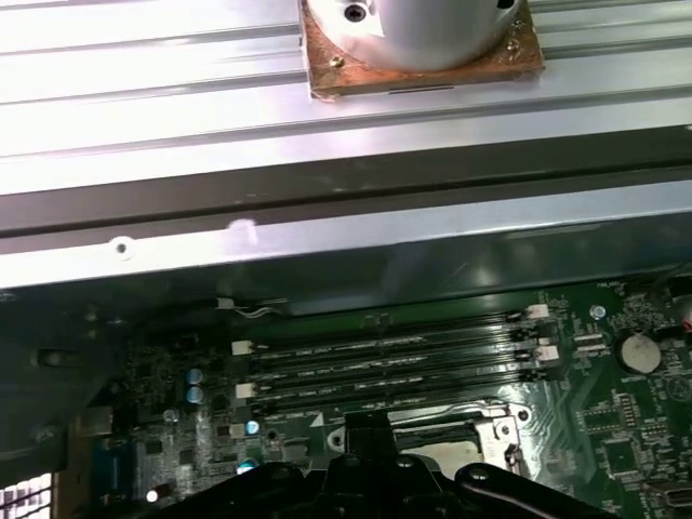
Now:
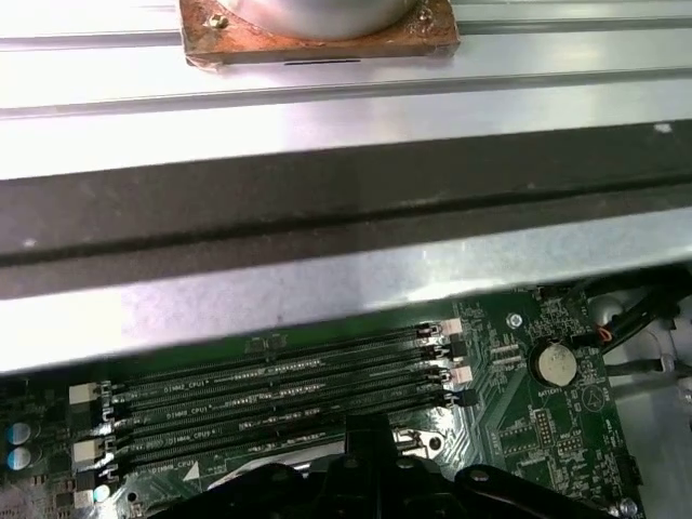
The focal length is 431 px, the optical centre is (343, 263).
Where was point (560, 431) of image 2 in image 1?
[645, 416]
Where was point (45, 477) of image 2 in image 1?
[210, 413]
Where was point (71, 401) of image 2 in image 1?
[234, 352]
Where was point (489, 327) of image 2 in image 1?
[573, 316]
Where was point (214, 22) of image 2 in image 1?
[334, 62]
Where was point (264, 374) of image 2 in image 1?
[376, 345]
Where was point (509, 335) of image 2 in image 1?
[593, 325]
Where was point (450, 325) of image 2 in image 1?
[536, 310]
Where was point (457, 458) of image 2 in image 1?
[544, 431]
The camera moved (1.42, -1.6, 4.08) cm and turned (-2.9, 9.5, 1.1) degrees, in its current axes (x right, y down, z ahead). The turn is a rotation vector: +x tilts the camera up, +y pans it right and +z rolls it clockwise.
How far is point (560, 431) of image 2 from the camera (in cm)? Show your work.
In image 1: (645, 416)
Lens distortion: small
With the camera's turn undone = (645, 416) rotated by (2.9, -9.5, -1.1) degrees = (548, 374)
Shift in y = 374 − 431 = -57 px
Pixels from centre = 374 − 263 = 111 px
Depth = (focal length × move down − pixels from centre × move ahead) ÷ shift = (431 × (-1.6) − 111 × 4.08) ÷ (-57) = (-689.6 − 452.88) ÷ (-57) = -1142.48 ÷ (-57) = 20.0 cm
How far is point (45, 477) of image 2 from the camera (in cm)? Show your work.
In image 1: (210, 413)
Lens distortion: small
With the camera's turn undone = (210, 413) rotated by (2.9, -9.5, -1.1) degrees = (133, 401)
Shift in x = 133 − 45 = 88 px
Pixels from centre = 133 − 343 = -210 px
Depth = (focal length × move right − pixels from centre × move ahead) ÷ shift = (431 × 1.42 − (-210) × 4.08) ÷ 88 = (612.02 − (-856.8)) ÷ 88 = 1468.82 ÷ 88 = 16.7 cm
